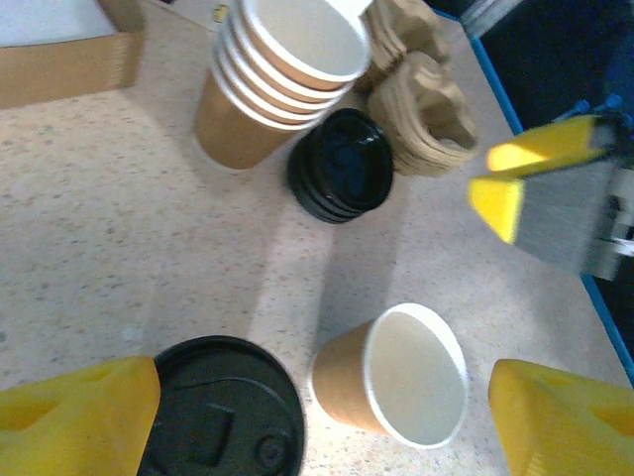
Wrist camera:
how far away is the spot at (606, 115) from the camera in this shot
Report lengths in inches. 9.0
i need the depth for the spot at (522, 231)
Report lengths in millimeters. 192
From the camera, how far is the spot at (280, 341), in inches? 11.8
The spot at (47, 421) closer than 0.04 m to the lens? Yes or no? No
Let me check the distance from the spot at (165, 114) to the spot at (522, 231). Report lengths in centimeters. 27.8
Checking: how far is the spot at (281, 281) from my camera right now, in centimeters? 31.9
